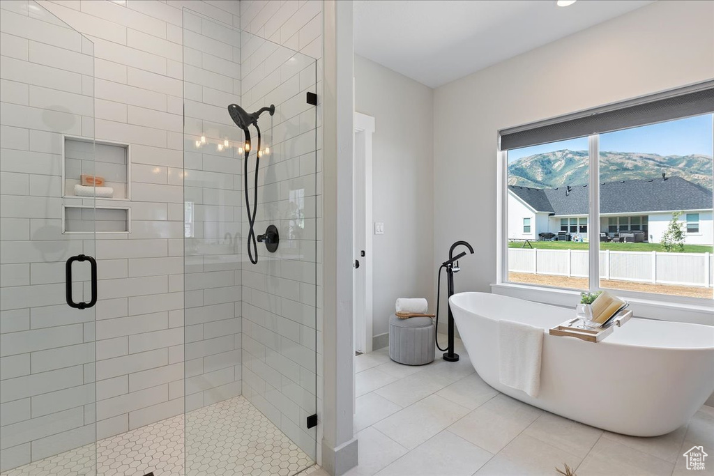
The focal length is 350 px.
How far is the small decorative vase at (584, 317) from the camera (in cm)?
222.9
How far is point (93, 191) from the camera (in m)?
1.62
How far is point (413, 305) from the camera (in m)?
3.22
